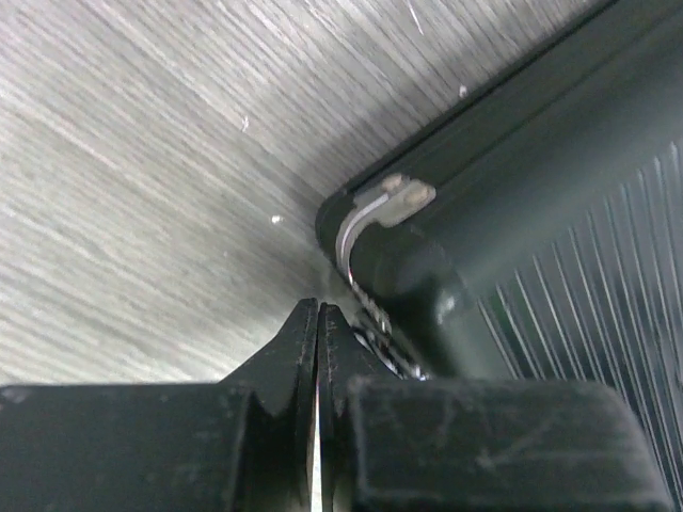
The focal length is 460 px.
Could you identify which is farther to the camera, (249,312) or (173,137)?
(249,312)

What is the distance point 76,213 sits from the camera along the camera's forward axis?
119mm

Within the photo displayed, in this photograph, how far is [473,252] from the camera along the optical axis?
9.3cm

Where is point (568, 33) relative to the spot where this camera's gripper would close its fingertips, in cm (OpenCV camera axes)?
(8.4, -9.2, 0.4)

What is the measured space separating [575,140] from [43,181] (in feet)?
0.416

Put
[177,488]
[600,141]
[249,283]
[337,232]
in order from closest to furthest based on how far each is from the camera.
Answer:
[177,488] → [600,141] → [337,232] → [249,283]

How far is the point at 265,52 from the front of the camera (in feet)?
0.406

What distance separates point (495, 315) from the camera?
0.098 metres

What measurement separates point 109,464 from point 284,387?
0.161ft

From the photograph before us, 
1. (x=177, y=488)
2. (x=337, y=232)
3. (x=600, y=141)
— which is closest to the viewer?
(x=177, y=488)

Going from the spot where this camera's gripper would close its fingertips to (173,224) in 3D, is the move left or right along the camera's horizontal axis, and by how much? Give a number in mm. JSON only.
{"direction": "left", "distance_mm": 39}

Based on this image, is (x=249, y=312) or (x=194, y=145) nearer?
(x=194, y=145)

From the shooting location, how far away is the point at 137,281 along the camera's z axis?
0.131 metres

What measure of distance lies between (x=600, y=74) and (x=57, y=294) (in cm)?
15.0

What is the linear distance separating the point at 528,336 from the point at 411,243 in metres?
0.038

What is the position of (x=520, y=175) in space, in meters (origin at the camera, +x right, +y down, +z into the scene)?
(0.037, -0.017, 0.098)

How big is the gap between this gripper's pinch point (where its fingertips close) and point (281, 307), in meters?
0.011

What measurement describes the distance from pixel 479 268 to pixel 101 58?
102 mm

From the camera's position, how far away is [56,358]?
0.130 m

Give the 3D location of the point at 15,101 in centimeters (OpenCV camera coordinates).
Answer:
(-7.8, -3.7, 10.6)

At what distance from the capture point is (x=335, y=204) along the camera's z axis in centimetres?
13.4

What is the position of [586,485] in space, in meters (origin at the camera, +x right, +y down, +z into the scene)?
(0.016, 0.015, 0.030)

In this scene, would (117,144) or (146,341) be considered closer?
(117,144)

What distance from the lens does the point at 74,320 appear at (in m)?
0.128

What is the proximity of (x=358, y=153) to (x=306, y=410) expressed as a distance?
93 mm

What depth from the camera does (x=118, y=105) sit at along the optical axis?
11.5cm
